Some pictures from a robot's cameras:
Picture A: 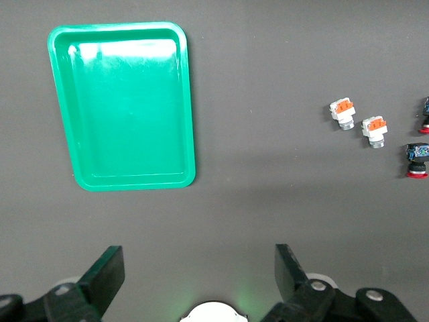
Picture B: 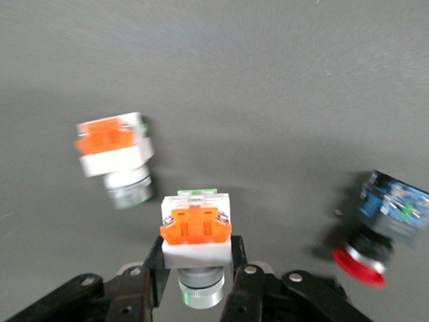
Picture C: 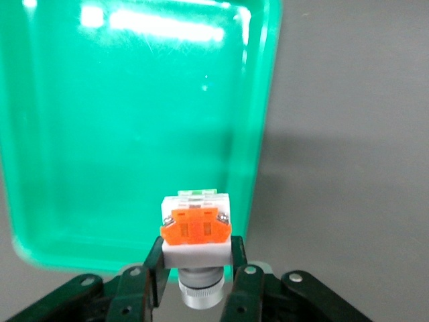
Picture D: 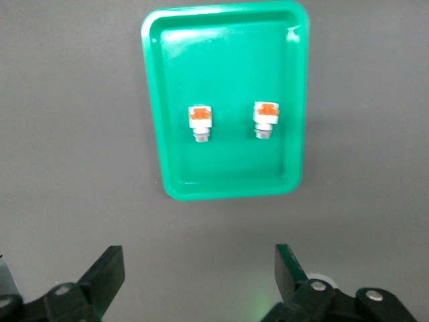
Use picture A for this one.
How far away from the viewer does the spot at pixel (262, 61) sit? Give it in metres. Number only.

0.524

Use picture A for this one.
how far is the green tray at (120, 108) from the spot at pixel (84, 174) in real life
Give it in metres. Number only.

0.166

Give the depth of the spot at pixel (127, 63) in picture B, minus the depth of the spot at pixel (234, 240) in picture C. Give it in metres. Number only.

0.024

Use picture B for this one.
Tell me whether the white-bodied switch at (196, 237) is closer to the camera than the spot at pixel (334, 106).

Yes

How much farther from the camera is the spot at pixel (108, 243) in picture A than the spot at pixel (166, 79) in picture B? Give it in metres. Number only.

0.462

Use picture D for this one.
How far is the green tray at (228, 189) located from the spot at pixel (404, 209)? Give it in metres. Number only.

0.392

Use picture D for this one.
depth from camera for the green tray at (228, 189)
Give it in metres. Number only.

0.512

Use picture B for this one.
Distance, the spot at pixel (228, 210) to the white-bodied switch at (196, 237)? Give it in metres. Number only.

0.023

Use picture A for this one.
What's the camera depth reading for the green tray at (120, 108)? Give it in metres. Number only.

0.546

